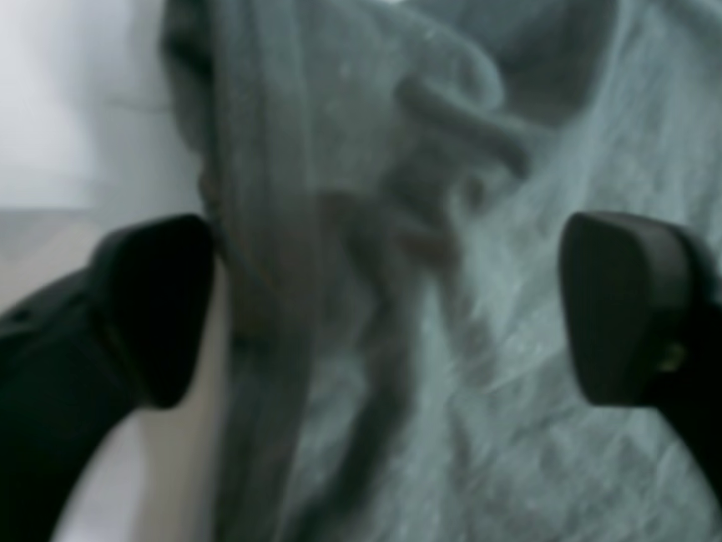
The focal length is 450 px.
Input: Camera-to-spot at pixel x=34, y=258 range?
Output: around 4.5 inches
Input: How far into the scene is the spot at pixel x=167, y=534, counting from the camera?
Output: around 5.0 inches
Input: What is the distance between the camera and the spot at pixel x=187, y=518?
Output: around 5.0 inches
Input: What distance is the spot at pixel x=56, y=225 from the camera at?
Output: around 4.5 inches
